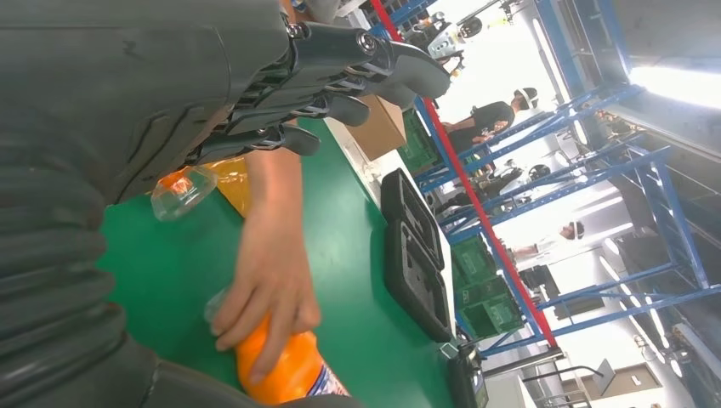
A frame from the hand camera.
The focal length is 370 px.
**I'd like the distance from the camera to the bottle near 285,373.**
It's 34.9 centimeters away.

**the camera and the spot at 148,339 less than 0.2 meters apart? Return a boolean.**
False

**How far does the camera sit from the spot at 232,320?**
About 34.8 centimeters from the camera.

